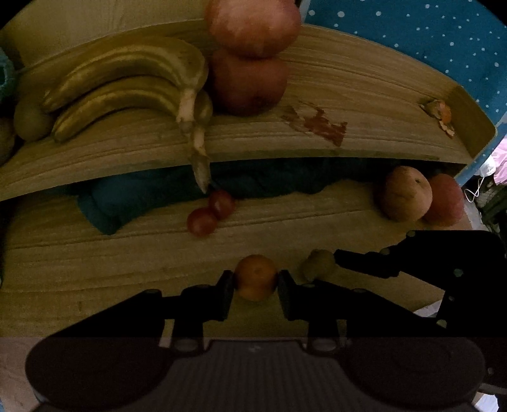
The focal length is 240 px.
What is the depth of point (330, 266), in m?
0.183
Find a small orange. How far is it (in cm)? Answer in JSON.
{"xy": [256, 272], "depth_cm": 15.3}
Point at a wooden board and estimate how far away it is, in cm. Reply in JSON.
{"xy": [365, 85], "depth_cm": 23.2}
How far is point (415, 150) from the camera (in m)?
0.209
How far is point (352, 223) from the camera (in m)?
0.232
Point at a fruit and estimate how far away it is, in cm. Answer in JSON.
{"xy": [405, 198], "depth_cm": 20.2}
